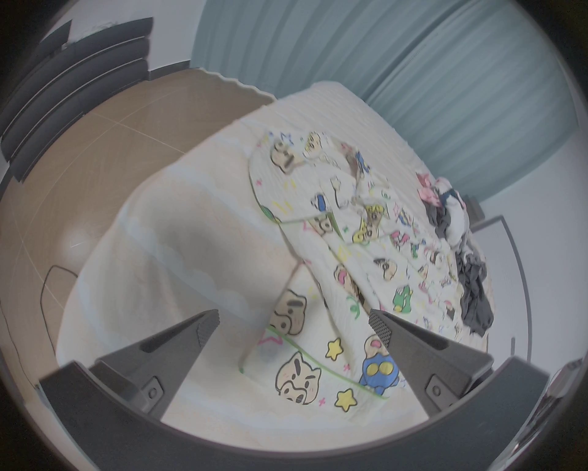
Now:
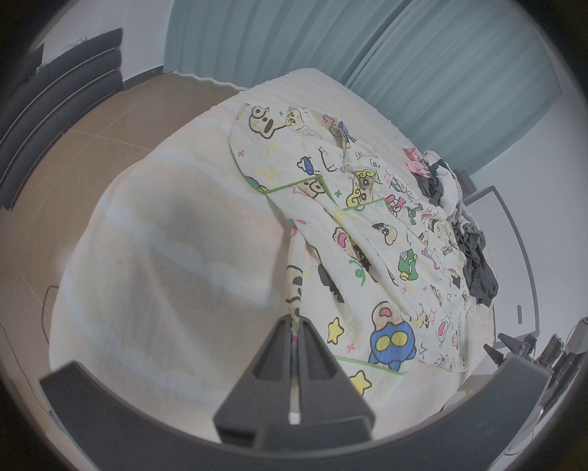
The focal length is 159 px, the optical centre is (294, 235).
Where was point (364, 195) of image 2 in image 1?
[370, 232]
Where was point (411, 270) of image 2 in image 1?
[405, 304]
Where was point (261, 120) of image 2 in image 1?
[282, 155]
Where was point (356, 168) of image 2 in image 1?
[367, 200]
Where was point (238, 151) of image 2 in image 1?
[256, 179]
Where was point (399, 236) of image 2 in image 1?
[399, 271]
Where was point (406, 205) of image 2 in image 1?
[410, 241]
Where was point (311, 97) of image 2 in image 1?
[332, 116]
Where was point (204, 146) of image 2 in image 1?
[224, 169]
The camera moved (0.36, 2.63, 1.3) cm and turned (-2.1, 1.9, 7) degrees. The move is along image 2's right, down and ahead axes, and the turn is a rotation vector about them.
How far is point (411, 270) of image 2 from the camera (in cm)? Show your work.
Match in image 1: (405, 304)
Lens distortion: too large to triangulate
Estimated depth ≈ 18.6 cm
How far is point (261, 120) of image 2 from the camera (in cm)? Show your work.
Match in image 1: (282, 155)
Lens distortion: too large to triangulate
Estimated depth ≈ 13.2 cm
